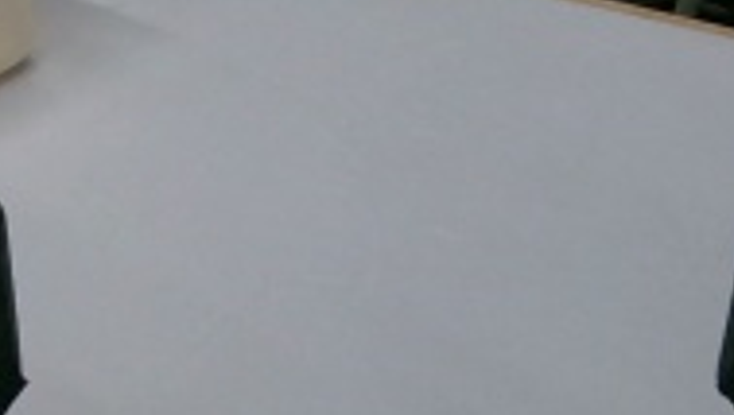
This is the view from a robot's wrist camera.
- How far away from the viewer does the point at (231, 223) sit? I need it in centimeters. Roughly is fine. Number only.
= 27
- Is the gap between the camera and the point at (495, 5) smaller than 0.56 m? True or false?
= True.
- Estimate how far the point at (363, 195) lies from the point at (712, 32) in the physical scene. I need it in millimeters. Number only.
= 206
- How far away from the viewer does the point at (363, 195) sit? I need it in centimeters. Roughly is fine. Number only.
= 29
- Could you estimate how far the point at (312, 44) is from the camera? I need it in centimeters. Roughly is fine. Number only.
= 37
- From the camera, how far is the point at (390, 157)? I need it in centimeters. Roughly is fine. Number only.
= 31
